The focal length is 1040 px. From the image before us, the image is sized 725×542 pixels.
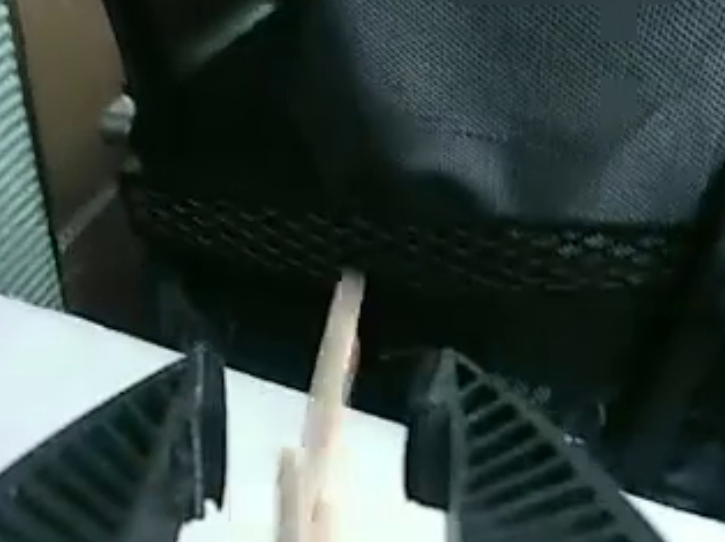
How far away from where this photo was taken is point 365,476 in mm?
413

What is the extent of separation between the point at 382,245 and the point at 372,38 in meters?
0.155

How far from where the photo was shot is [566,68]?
1.954 ft

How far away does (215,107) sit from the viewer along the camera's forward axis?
0.757m

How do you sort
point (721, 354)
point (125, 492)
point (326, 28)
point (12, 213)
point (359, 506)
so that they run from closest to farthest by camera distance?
point (125, 492) → point (359, 506) → point (326, 28) → point (721, 354) → point (12, 213)

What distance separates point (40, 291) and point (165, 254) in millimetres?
530

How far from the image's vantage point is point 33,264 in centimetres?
123.8

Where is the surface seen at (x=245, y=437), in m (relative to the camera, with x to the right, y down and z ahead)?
(-0.047, 0.067, 0.418)

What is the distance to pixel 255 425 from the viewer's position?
423mm

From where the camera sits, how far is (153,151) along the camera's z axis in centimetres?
75.6

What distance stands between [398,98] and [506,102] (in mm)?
68

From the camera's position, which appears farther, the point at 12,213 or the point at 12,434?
the point at 12,213

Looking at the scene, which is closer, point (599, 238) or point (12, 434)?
point (12, 434)

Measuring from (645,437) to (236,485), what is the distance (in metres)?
0.448

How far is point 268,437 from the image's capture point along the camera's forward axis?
1.376ft

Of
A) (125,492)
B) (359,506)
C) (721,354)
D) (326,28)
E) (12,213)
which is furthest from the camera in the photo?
(12,213)

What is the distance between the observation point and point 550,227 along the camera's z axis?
68.1cm

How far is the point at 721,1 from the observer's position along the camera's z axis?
1.739 ft

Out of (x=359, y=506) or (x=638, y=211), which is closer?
(x=359, y=506)

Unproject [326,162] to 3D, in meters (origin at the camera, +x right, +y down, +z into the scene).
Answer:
(-0.024, -0.074, 0.710)

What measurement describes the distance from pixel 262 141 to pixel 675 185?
28.4 cm

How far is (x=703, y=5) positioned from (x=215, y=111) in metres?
0.355

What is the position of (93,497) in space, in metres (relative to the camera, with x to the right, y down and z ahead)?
(-0.026, 0.022, 0.102)
